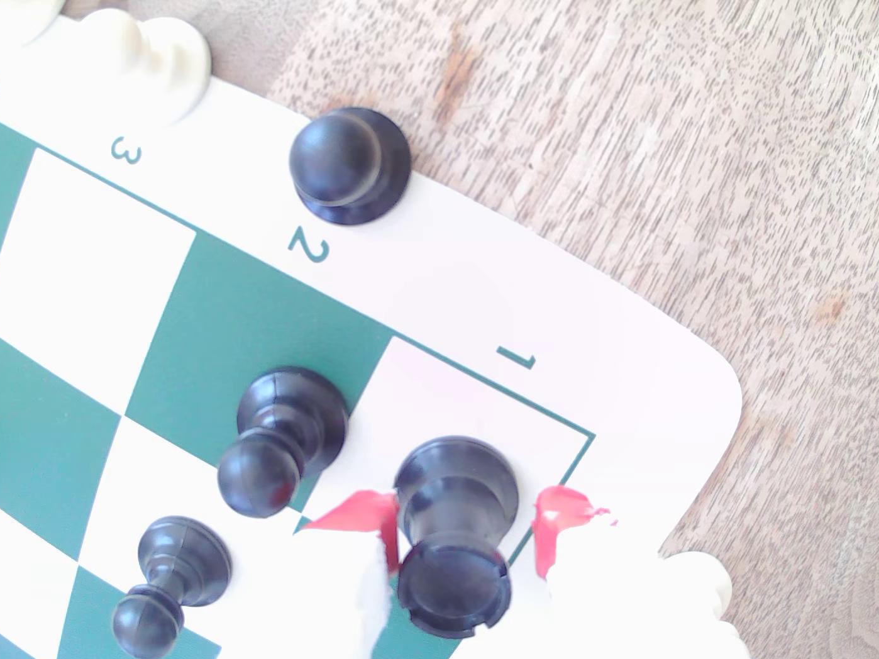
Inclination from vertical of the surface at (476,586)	82°
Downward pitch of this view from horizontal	78°
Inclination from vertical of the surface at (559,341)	89°
